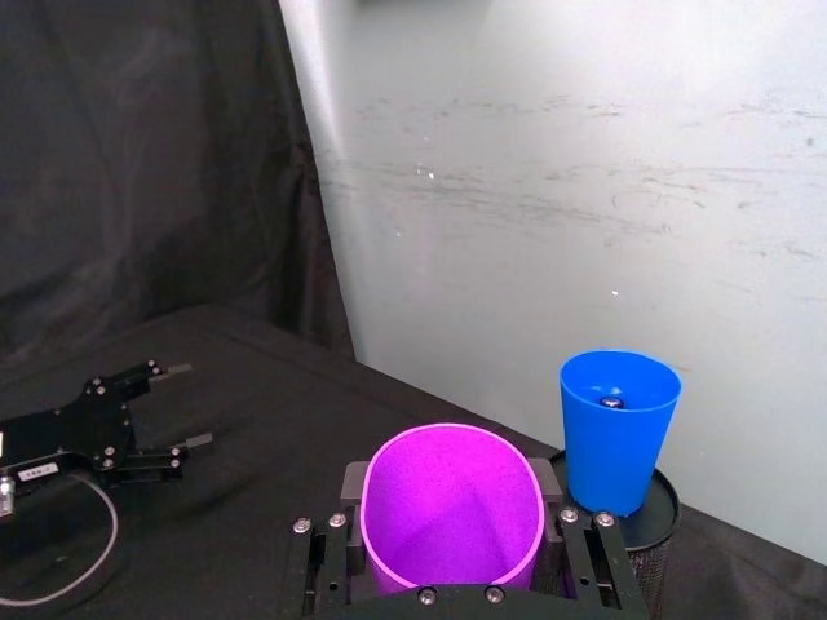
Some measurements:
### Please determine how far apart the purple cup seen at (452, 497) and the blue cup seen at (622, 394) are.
17.9 centimetres

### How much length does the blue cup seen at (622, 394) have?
9.4 centimetres

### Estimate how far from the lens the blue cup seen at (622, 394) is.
30.6 centimetres

